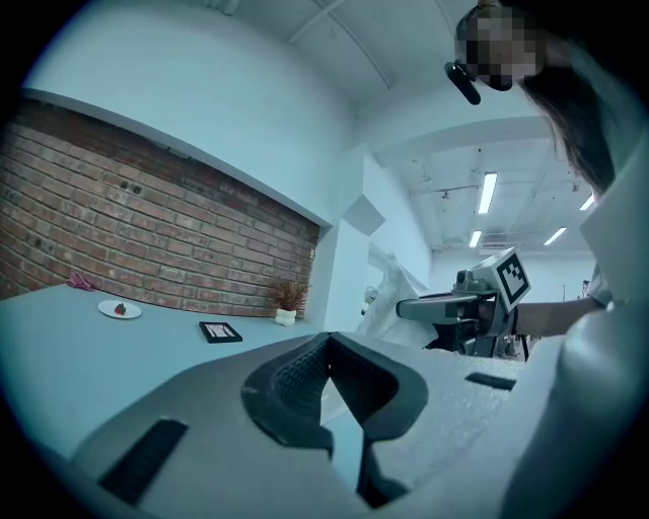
Tell me how far into the scene the spot at x=435, y=268 sits, measured from the camera. No need to be exact. Write numbers in words.
Three hundred ninety-three centimetres.
How far is the spot at x=304, y=283 from where the picture was taken? No need to be exact. Write numbers in words.
One hundred four centimetres.
How far into the scene is the spot at x=463, y=211, counting from the camera? No need to be exact. Write numbers in words.
Two hundred fifty-three centimetres.
